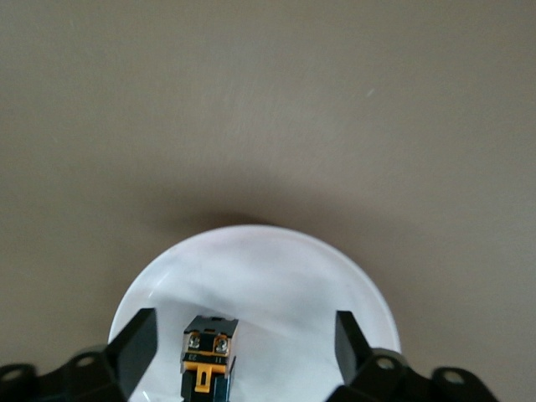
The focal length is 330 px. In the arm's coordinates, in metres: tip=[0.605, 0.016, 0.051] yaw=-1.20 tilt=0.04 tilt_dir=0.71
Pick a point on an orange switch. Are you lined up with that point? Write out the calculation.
Orange switch: at (208, 358)
Going straight down, the gripper lands at: (253, 288)
Offset right in the picture: about -0.024 m
Offset up in the picture: about -0.027 m
Picture right, in the arm's axes = (cos(yaw), sin(yaw)) = (cos(-1.20), sin(-1.20)) = (0.362, -0.932)
Picture up, in the arm's axes = (-sin(yaw), cos(yaw)) = (0.932, 0.362)
Move = offset right * picture right + offset up * picture up = -0.024 * (0.362, -0.932) + (-0.027) * (0.932, 0.362) = (-0.034, 0.013) m
New position = tip + move = (0.605, 0.016) + (-0.034, 0.013) = (0.571, 0.029) m
Distance to move = sqrt((-0.034)^2 + 0.013^2) = 0.036 m
Lined up (within 0.02 m)? 0.036 >= 0.02, so no
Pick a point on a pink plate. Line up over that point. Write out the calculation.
Pink plate: at (284, 276)
Going straight down, the gripper lands at: (253, 288)
Offset right in the picture: about 0.020 m
Offset up in the picture: about 0.008 m
Picture right, in the arm's axes = (cos(yaw), sin(yaw)) = (cos(-1.20), sin(-1.20)) = (0.362, -0.932)
Picture up, in the arm's axes = (-sin(yaw), cos(yaw)) = (0.932, 0.362)
Move = offset right * picture right + offset up * picture up = 0.020 * (0.362, -0.932) + 0.008 * (0.932, 0.362) = (0.015, -0.016) m
New position = tip + move = (0.605, 0.016) + (0.015, -0.016) = (0.620, 0.000) m
Distance to move = sqrt(0.015^2 + (-0.016)^2) = 0.022 m
Lined up before the move (within 0.02 m)? 0.022 >= 0.02, so no
